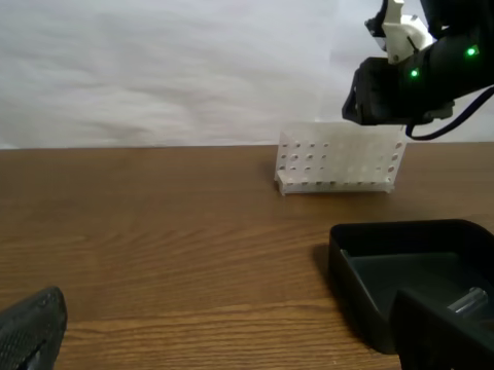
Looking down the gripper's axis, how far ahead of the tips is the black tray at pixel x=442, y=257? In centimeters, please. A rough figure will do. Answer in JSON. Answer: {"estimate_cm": 25}
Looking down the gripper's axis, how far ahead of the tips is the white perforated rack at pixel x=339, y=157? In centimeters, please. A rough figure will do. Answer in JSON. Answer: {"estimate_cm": 39}
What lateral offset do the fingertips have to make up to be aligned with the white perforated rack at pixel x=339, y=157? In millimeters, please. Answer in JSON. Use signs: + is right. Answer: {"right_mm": 140}
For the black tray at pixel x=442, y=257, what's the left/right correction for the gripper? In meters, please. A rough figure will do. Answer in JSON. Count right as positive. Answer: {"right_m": 0.24}
